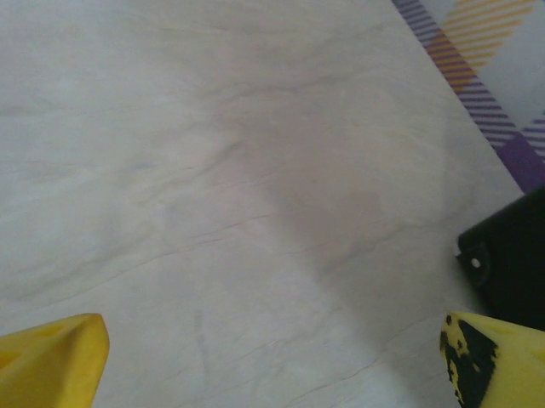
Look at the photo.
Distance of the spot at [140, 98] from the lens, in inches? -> 11.2 inches
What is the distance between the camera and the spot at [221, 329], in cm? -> 20.7 centimeters
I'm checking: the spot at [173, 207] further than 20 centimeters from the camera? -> Yes
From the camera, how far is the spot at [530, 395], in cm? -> 6.4 centimeters
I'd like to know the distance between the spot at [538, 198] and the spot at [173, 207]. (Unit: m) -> 0.223 meters
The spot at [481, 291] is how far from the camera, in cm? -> 22.5 centimeters
